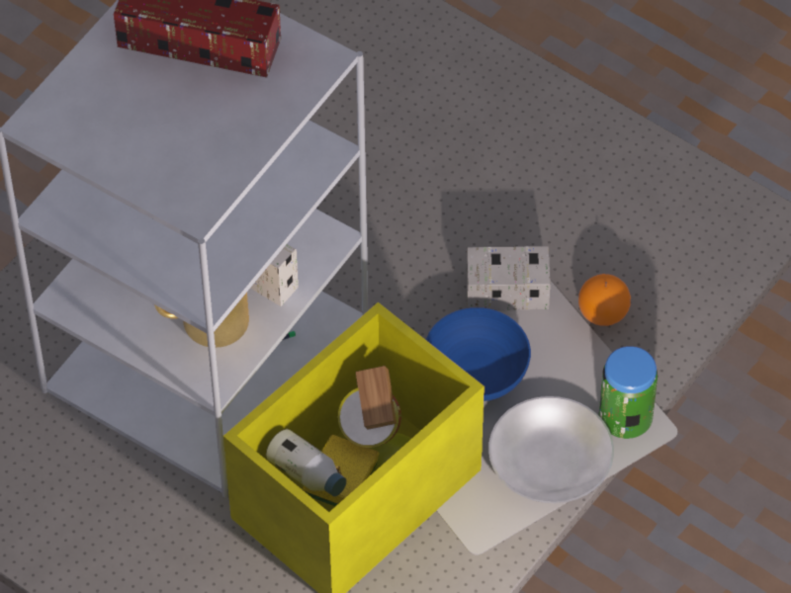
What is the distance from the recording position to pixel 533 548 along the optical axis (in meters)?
4.49

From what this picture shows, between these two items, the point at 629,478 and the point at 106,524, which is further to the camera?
the point at 629,478

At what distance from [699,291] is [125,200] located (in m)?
1.04

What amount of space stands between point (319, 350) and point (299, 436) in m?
0.21

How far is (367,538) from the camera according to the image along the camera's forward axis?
4389 millimetres

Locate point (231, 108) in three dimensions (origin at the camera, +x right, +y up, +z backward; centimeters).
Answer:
(-21.1, 24.2, -414.6)

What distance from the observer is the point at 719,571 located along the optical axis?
541.4 centimetres

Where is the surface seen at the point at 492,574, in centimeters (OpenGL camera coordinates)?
(13.5, -38.6, -446.9)

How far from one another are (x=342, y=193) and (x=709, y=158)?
1.828ft

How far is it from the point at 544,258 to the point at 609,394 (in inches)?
10.78

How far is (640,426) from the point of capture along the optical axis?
456.3cm

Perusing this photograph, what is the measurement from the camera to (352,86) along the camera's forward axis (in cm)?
495.1

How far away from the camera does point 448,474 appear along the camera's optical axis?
447.7 centimetres

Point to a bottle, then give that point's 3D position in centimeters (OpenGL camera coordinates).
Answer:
(305, 464), at (-12.2, -22.7, -435.8)

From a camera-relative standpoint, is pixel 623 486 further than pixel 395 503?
Yes

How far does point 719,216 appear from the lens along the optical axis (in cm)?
480.9

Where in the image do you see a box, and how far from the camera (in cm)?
(203, 32), 412.8 cm

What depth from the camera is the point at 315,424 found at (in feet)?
14.81

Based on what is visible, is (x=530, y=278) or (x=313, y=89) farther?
(x=530, y=278)
